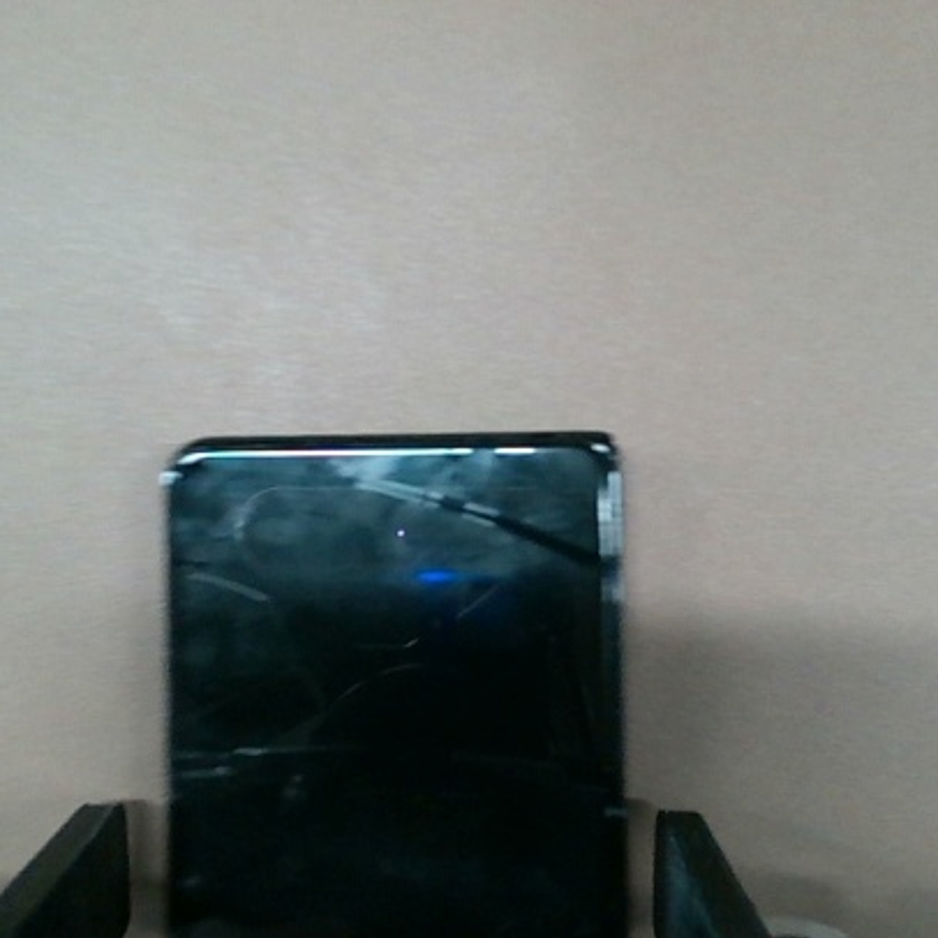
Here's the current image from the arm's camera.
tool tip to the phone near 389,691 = 3.6 cm
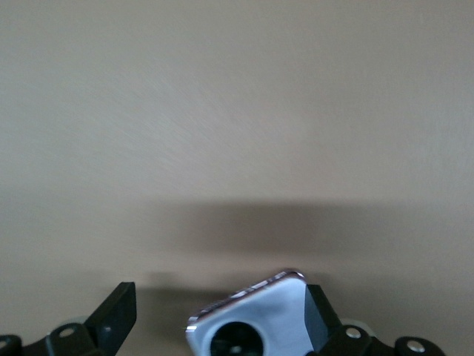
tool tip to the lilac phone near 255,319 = 2.8 cm
